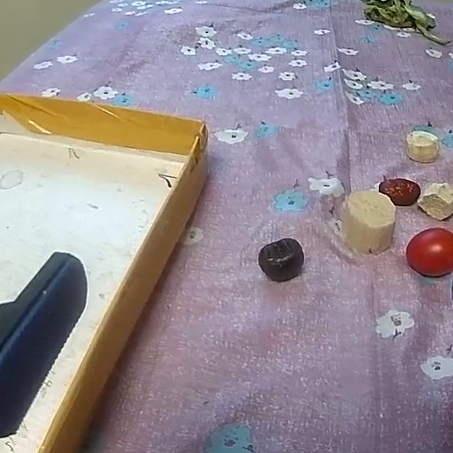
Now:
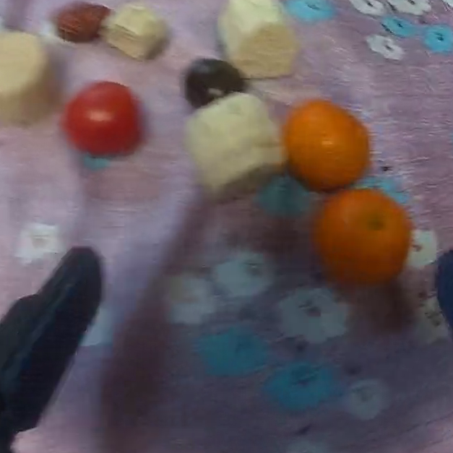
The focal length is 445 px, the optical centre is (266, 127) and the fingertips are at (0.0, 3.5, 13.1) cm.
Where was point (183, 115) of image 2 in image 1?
out of view
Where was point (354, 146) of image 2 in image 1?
out of view
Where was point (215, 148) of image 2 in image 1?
out of view
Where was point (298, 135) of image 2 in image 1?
out of view
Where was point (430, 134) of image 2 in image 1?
out of view
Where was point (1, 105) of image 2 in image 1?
[366, 236]
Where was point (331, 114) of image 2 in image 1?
out of view
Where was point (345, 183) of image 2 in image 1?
out of view
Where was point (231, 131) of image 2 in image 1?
out of view
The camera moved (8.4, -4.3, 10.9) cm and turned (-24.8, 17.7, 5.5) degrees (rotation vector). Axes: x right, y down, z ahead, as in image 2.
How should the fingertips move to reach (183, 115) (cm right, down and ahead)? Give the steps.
In image 1: out of view, so can't triangulate
Depth: about 18.5 cm
Right of the camera = (x - centre x) * depth / focal length = (183 - 266) * 18.5 / 445 = -3.5 cm
Down from the camera = (y - centre y) * depth / focal length = (115 - 127) * 18.5 / 445 = -0.5 cm
Offset = (right, down, depth) - fingertips = (-3.5, -0.5, 18.5) - (0.0, 3.5, 13.1) = (-3.5, -4.0, 5.4) cm
Between the fingers? no
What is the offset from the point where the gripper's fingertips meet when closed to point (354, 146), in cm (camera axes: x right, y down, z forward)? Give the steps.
In image 1: out of view, so can't triangulate
Depth: about 15.9 cm
Right of the camera = (x - centre x) * depth / focal length = (354 - 266) * 15.9 / 445 = 3.1 cm
Down from the camera = (y - centre y) * depth / focal length = (146 - 127) * 15.9 / 445 = 0.7 cm
Offset = (right, down, depth) - fingertips = (3.1, 0.7, 15.9) - (0.0, 3.5, 13.1) = (3.1, -2.8, 2.8) cm
Between the fingers? no
